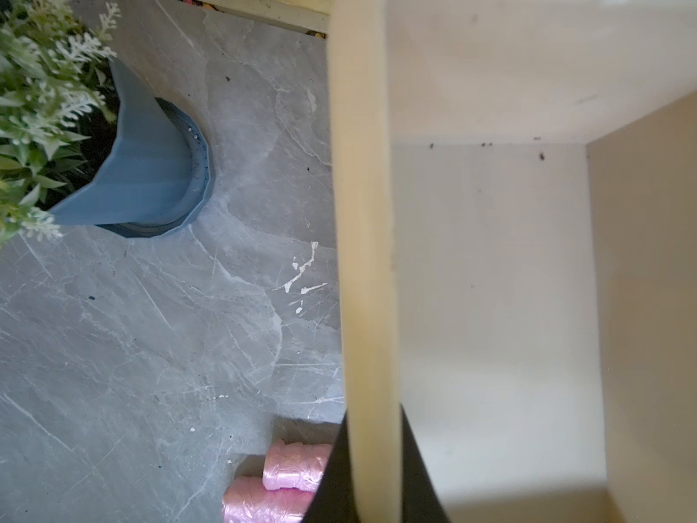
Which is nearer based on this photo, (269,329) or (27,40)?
(27,40)

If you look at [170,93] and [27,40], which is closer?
[27,40]

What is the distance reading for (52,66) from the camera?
158mm

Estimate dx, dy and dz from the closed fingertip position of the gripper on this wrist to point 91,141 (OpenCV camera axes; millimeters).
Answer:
(-167, -118, 97)

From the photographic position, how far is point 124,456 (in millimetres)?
323

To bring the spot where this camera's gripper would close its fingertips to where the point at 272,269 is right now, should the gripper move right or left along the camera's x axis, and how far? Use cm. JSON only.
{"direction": "left", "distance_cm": 8.9}

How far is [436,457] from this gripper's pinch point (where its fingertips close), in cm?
11.0

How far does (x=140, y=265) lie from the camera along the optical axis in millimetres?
322

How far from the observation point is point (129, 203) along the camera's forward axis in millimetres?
243

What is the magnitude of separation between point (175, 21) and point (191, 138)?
0.13 metres

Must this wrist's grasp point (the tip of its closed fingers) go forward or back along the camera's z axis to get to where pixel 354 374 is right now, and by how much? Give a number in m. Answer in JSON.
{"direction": "back", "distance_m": 0.030}

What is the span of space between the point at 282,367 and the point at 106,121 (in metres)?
0.24

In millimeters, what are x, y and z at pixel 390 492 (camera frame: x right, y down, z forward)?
(9, 46, 62)

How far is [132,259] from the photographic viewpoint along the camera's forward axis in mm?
322

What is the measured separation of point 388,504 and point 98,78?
0.860 feet

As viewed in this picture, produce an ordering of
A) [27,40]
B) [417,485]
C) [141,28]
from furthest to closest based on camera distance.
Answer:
1. [141,28]
2. [27,40]
3. [417,485]

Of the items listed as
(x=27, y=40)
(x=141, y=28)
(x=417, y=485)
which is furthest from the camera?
(x=141, y=28)

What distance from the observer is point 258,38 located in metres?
0.32

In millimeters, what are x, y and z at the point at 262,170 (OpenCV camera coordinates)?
(-92, -94, 325)

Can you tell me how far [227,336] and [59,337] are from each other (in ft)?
0.53

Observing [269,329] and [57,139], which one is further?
[269,329]

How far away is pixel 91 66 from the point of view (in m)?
0.19

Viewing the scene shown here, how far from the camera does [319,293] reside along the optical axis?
0.33 metres

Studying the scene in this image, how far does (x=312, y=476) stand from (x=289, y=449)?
0.105 feet

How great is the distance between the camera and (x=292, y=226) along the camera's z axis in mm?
326

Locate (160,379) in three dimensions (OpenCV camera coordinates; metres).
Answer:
(-0.193, 0.115, 0.323)

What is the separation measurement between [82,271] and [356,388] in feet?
1.22
